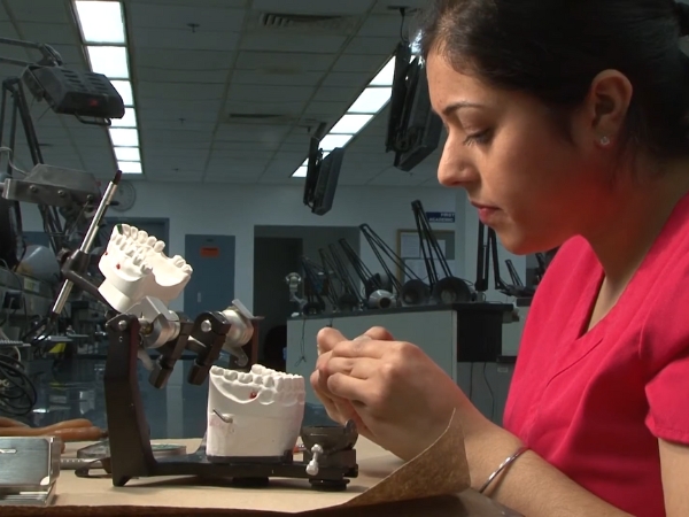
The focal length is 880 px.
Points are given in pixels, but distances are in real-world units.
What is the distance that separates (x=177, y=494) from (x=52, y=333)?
2471 millimetres

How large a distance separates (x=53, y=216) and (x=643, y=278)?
9.49 ft

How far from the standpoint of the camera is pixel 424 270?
41.9 ft

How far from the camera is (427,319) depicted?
471cm

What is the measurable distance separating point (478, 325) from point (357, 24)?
2.53 meters

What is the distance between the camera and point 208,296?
1250 cm

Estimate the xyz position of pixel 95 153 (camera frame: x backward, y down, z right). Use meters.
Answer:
(-10.10, -1.20, -2.84)

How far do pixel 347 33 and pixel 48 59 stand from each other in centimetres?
452

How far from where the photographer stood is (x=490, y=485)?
61 centimetres

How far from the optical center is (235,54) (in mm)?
6592

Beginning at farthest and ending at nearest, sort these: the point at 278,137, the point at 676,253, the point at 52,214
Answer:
the point at 278,137, the point at 52,214, the point at 676,253

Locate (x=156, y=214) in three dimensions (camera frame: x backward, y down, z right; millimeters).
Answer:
(-12734, -638, -2707)

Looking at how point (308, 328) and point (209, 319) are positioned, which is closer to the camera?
point (209, 319)

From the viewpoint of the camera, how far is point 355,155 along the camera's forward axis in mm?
10500

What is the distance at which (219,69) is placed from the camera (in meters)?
6.95

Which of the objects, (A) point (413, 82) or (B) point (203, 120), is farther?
(B) point (203, 120)

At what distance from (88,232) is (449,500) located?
1.14 feet

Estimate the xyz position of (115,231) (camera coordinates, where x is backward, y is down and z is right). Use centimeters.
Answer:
(-65, -2, -17)

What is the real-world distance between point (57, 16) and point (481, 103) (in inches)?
220

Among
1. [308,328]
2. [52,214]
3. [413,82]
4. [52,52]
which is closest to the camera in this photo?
[52,52]

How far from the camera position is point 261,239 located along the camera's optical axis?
1437cm

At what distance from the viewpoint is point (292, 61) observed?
22.1ft

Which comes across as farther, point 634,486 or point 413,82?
point 413,82
